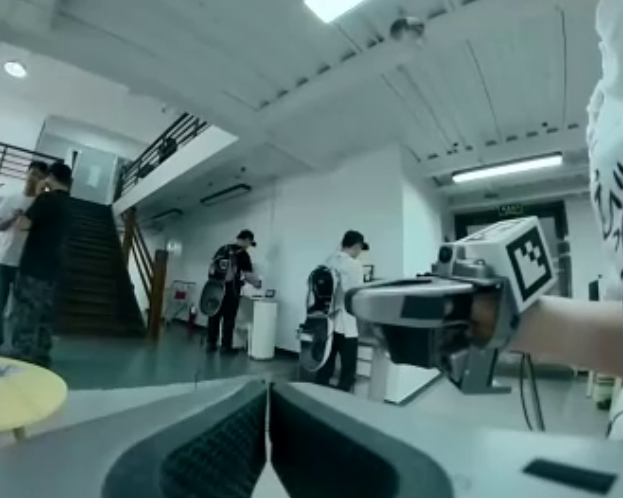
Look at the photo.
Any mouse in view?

nope

Find the staircase and give the pixel.

x=86, y=269

